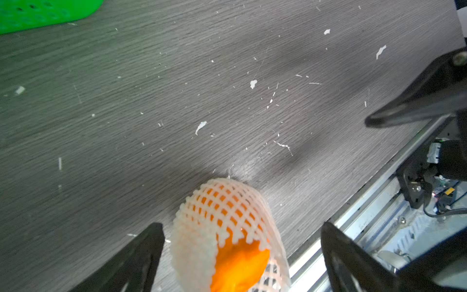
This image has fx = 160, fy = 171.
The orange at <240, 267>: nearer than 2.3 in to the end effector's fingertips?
yep
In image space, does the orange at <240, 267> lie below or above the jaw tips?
below
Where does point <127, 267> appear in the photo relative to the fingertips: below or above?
below
